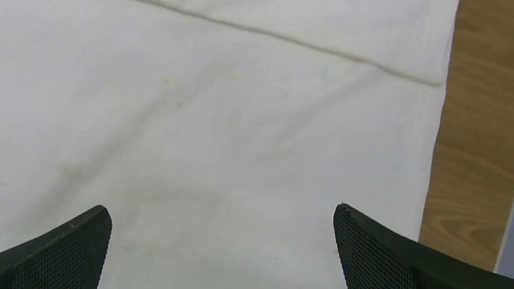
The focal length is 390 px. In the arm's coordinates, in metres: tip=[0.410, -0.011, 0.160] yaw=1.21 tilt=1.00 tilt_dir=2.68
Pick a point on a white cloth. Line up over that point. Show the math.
White cloth: pixel (222, 125)
Where the gripper would land: (197, 212)
Gap right in the picture ≈ 0.019 m
Gap up in the picture ≈ 0.064 m
Picture right, in the arm's axes = (cos(yaw), sin(yaw)) = (cos(1.21), sin(1.21)) = (0.353, 0.936)
Picture up, in the arm's axes = (-sin(yaw), cos(yaw)) = (-0.936, 0.353)
Move = gap right × picture right + gap up × picture up = 0.019 × (0.353, 0.936) + 0.064 × (-0.936, 0.353) = (-0.053, 0.040) m
Target = tip + move = (0.410, -0.011) + (-0.053, 0.040) = (0.357, 0.029) m
Distance to move = √((-0.053)² + 0.040²) = 0.066 m
Already lined up (within 0.02 m)? 0.066 ≥ 0.02, so no
